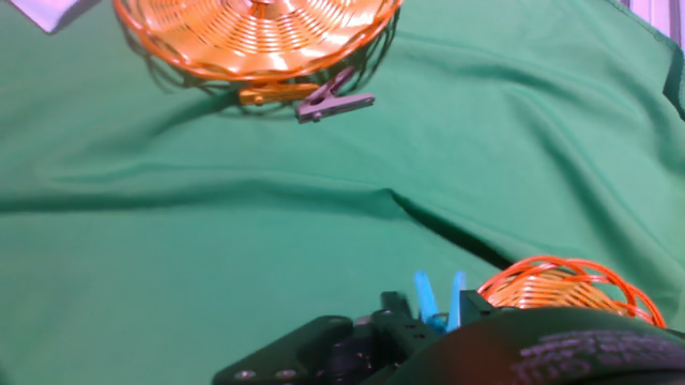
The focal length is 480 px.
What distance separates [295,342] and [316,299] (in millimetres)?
178

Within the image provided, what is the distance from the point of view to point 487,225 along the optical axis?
30.9 cm

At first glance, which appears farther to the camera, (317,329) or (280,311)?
(280,311)

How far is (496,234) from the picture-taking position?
0.30m

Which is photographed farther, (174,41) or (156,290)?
(174,41)

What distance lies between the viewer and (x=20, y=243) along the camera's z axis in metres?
0.29

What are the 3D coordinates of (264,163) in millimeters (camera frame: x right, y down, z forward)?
(-57, -21, 327)

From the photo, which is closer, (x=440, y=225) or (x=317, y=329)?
(x=317, y=329)

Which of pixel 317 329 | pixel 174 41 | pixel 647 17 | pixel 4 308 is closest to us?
pixel 317 329

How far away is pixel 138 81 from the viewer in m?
0.33

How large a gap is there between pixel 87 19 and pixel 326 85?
177mm

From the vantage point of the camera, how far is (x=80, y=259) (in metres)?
0.29

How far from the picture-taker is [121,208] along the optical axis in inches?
11.96

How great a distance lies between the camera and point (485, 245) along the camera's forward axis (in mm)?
306

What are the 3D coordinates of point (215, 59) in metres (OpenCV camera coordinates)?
(-0.089, -0.090, 0.323)

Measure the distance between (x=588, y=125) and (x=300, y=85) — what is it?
21.3 centimetres

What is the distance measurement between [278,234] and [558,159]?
204 millimetres

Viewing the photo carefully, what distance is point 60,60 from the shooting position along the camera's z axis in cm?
33.2

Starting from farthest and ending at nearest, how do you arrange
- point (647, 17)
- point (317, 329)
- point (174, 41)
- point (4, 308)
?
1. point (647, 17)
2. point (174, 41)
3. point (4, 308)
4. point (317, 329)

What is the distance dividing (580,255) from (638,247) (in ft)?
0.11

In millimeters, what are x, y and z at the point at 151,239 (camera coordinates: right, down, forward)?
(-123, 28, 302)

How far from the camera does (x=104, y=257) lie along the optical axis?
0.30 meters

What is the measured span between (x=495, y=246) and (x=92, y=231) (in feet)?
0.82
